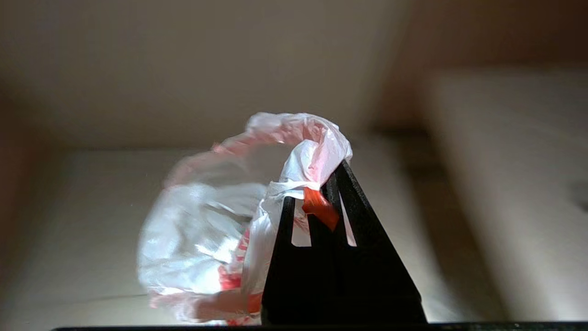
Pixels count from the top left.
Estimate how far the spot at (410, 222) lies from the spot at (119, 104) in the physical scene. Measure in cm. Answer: 87.5
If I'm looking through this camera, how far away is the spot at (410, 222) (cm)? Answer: 85.8
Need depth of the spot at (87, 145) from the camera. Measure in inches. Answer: 37.1
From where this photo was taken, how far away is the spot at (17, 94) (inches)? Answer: 28.9
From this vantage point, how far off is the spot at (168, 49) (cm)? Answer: 64.8
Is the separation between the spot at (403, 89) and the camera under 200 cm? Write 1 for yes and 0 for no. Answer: 1
